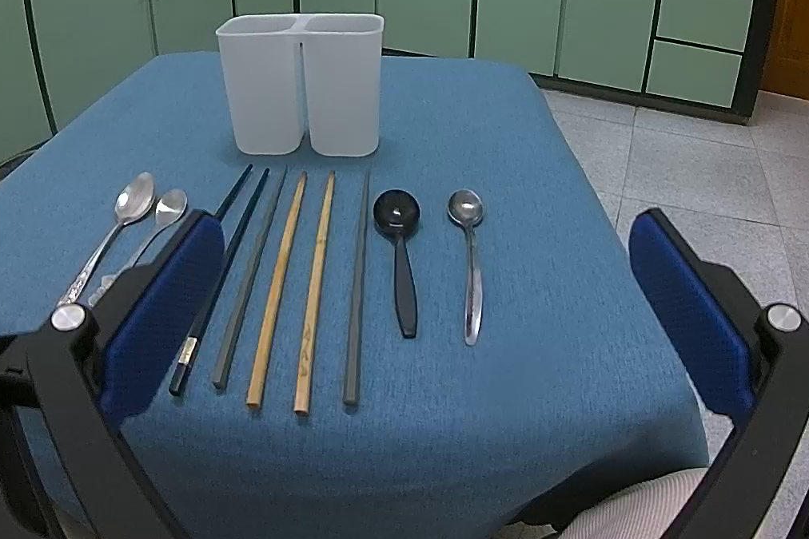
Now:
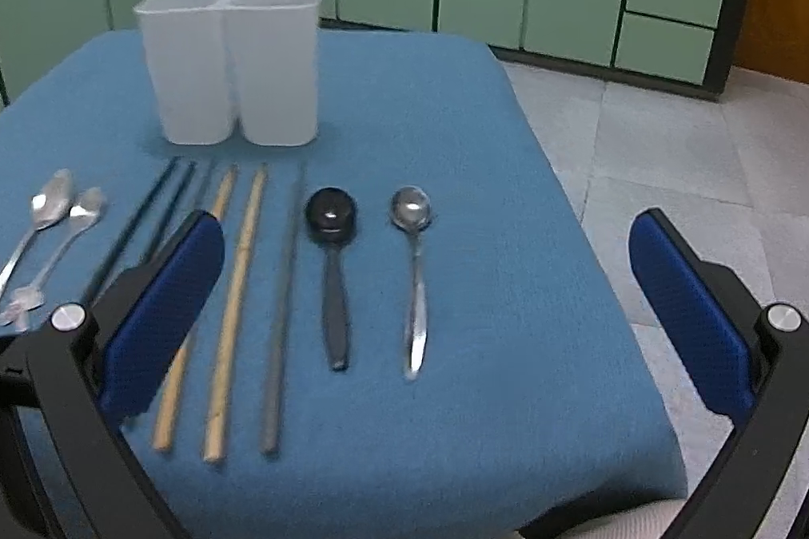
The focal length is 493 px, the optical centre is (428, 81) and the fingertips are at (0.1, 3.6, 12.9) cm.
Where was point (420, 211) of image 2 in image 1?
[473, 210]
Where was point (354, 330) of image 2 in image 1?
[421, 305]
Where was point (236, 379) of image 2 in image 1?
[319, 346]
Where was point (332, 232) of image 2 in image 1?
[398, 227]
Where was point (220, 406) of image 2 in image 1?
[306, 367]
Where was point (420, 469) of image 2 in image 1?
[477, 420]
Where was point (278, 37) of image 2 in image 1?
[347, 60]
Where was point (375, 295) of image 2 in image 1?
[437, 278]
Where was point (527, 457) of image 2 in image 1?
[568, 412]
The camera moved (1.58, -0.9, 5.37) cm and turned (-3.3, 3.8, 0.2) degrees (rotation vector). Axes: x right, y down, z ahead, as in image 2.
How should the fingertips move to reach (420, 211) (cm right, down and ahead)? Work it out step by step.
Match in image 1: (473, 210)
Lens distortion: small
Without the rotation = (473, 210) rotated by (3.3, -3.8, -0.2) degrees = (440, 180)
Disparity in y = 180 − 211 = -31 px
Pixels from centre = 180 − 81 = 99 px
Depth = (focal length × move down − pixels from centre × move ahead) / disparity = (493 × (-0.9) − 99 × 5.37) / (-31) = (-443.7 − 531.63) / (-31) = -975.33 / (-31) = 31.5 cm
Right of the camera ≈ -0.6 cm
Down from the camera ≈ 8.5 cm
Offset = (right, down, depth) − fingertips = (-0.6, 8.5, 31.5) − (0.1, 3.6, 12.9) = (-0.7, 4.9, 18.6) cm
Would closing now pinch that exact spot? no
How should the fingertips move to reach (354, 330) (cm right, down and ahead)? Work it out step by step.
Match in image 1: (421, 305)
Lens distortion: too large to triangulate
Estimated depth ≈ 23.4 cm
Right of the camera ≈ -3.9 cm
Down from the camera ≈ 13.1 cm
Offset = (right, down, depth) − fingertips = (-3.9, 13.1, 23.4) − (0.1, 3.6, 12.9) = (-4.0, 9.5, 10.5) cm
Would closing now pinch that exact spot? no
